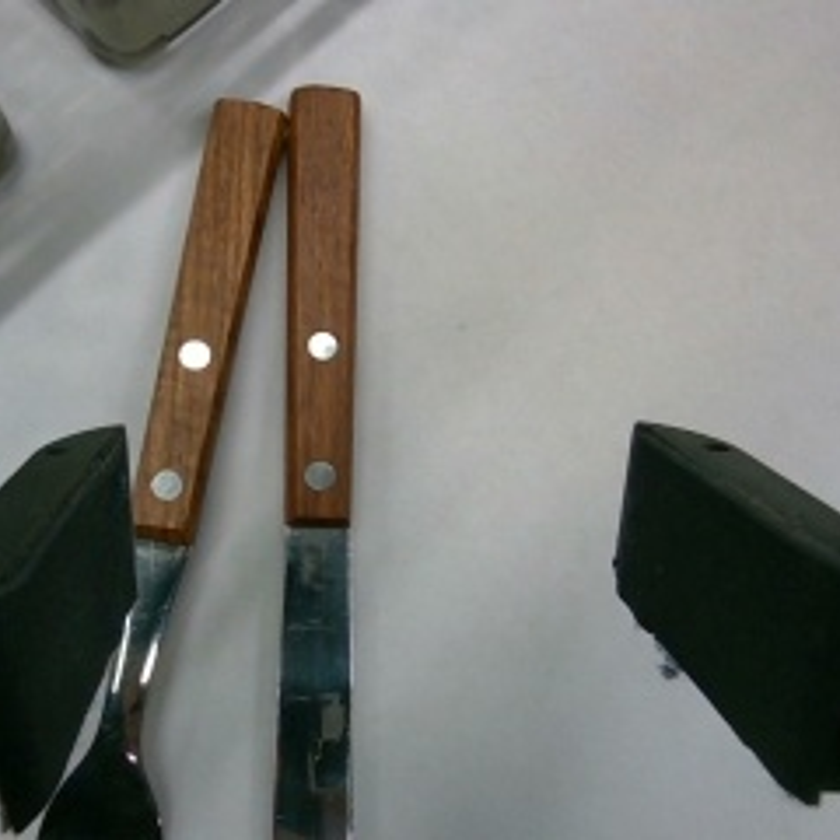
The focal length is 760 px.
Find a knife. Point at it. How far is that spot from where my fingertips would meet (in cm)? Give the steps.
Where the fingertips would meet: pixel (382, 471), depth ≈ 11.4 cm
Knife: pixel (316, 785), depth ≈ 14.4 cm
Forward = object depth − fingertip depth = 14.4 − 11.4 = 3.0 cm
Right of the fingertips ≈ -1.0 cm
Down from the fingertips ≈ 6.2 cm
Distance = √(forward² + right² + down²) = √(3.0² + (-1.0)² + 6.2²) = 7.0 cm
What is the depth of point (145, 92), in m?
0.177
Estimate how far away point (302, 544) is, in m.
0.153
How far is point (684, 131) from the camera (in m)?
0.185
